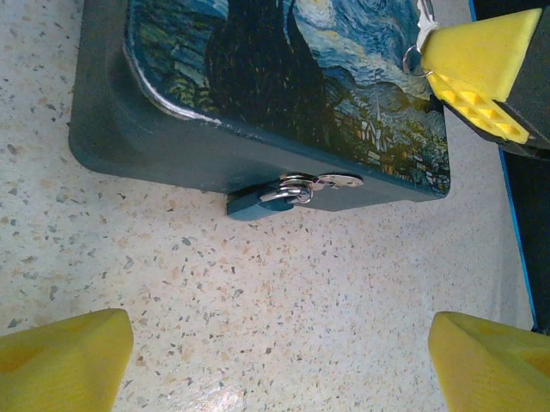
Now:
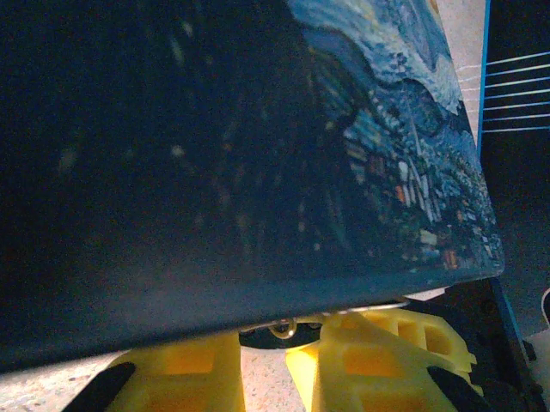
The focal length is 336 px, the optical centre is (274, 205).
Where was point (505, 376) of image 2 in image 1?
out of view
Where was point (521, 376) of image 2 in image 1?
out of view
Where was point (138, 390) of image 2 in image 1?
on the gripper
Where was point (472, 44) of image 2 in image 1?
hidden
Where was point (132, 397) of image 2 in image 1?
on the gripper
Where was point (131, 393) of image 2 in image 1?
on the gripper
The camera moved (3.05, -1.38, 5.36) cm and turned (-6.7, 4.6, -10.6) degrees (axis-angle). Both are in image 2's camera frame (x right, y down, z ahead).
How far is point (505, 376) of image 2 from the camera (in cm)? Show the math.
Match in image 1: out of view, so can't triangulate
Estimated depth: about 12.9 cm
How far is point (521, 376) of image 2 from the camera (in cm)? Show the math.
Match in image 1: out of view, so can't triangulate
Estimated depth: about 12.7 cm
